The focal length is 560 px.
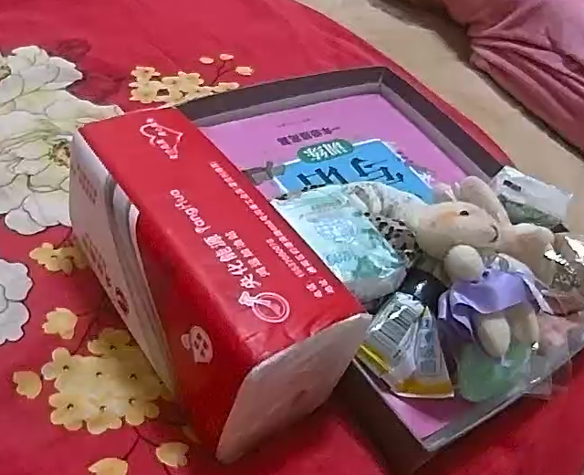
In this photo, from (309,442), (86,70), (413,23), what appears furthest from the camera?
(413,23)

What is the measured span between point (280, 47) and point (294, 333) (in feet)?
1.362

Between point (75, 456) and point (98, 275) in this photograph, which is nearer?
point (75, 456)

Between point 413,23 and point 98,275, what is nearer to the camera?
point 98,275

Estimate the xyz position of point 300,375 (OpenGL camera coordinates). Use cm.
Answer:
(0.4, -6.2, -24.8)

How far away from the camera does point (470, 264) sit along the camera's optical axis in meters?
0.296

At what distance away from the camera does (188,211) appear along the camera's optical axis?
26.6 cm

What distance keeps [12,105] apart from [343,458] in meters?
0.390

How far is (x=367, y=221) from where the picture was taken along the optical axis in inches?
12.78

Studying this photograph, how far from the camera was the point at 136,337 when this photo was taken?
29.3 centimetres

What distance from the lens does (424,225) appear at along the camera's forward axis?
317 mm

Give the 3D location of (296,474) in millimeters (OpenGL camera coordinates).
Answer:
(3, -117, -262)

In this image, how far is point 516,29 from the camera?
577 millimetres

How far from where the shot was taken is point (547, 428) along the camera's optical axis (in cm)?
32.2

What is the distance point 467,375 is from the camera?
0.300m

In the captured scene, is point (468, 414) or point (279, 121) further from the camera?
point (279, 121)

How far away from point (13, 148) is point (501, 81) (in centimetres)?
50.8

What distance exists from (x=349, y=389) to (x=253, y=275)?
0.093 meters

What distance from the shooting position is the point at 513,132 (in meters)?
0.553

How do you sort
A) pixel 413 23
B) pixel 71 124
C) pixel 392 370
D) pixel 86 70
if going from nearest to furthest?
pixel 392 370, pixel 71 124, pixel 86 70, pixel 413 23

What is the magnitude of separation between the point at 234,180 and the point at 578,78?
1.461 feet

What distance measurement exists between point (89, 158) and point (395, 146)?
10.77 inches

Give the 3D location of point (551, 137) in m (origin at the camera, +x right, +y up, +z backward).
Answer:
(0.283, 0.120, -0.571)
